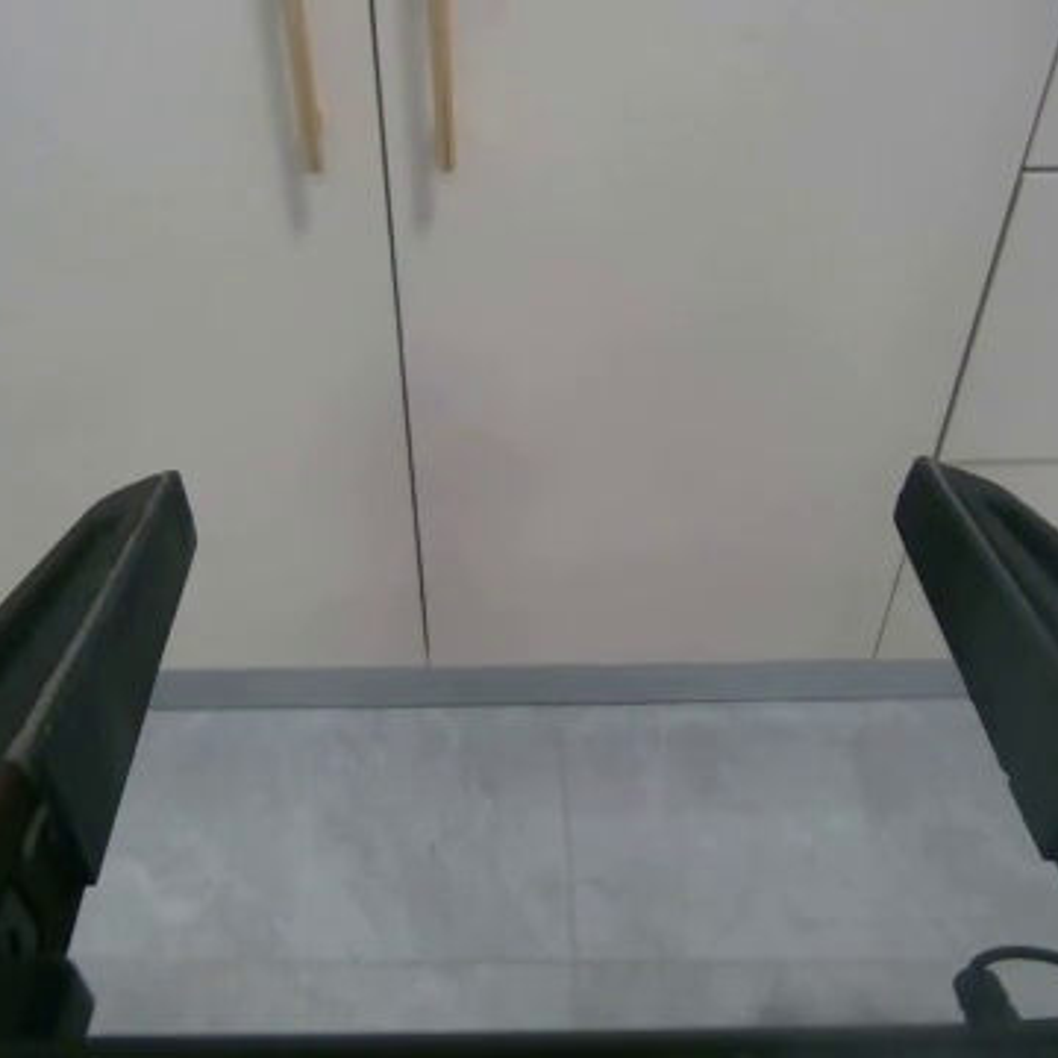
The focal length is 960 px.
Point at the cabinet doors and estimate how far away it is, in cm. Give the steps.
Location: (656, 324)
Opposite edges: (404, 330), (962, 330)
Size in the image = 962 − 404 = 558 px
Actual size ≈ 41.1 cm
Distance = focal length × actual size / size in the image = 960 × 41.1 / 558 = 70.7 cm
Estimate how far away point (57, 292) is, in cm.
66.7
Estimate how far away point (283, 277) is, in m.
0.667
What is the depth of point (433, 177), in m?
0.626
